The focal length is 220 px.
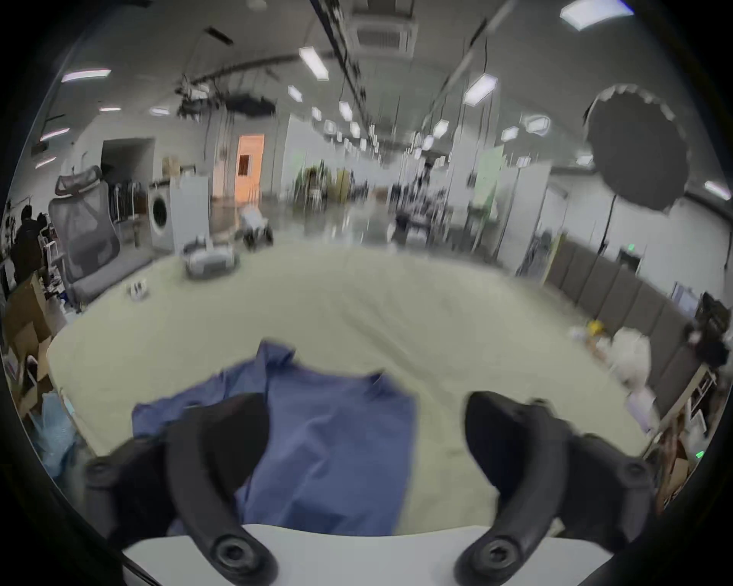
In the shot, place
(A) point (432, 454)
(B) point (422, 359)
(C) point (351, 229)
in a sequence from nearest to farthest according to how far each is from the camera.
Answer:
(A) point (432, 454) < (B) point (422, 359) < (C) point (351, 229)

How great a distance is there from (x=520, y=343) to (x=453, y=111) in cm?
769.1

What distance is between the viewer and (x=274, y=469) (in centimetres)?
19.4

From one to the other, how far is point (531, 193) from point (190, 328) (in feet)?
11.820

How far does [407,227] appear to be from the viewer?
12.816 feet

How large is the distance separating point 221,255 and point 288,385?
1.680ft

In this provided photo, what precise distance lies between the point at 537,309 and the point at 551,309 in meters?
0.124

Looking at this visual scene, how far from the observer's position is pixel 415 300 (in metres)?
0.655

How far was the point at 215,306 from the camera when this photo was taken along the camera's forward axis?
0.457 metres

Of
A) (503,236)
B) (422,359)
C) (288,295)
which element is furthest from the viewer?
(503,236)

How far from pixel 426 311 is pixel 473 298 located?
265mm

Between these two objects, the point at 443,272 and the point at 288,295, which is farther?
the point at 443,272

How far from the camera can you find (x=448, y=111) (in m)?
4.967

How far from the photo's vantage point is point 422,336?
1.619ft

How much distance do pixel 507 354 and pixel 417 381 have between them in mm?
289

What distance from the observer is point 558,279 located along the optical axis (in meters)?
0.957

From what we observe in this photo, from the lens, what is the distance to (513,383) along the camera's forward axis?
379 millimetres

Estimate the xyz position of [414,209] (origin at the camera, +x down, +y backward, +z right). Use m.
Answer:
(-1.634, -3.954, 0.920)

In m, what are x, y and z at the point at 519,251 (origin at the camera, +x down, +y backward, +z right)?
(-0.580, -2.512, 2.128)

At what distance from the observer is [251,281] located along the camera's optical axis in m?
0.593

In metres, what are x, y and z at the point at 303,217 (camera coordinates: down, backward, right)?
(-1.614, -4.301, -1.358)

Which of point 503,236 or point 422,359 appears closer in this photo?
point 422,359

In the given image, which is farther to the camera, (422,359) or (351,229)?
(351,229)
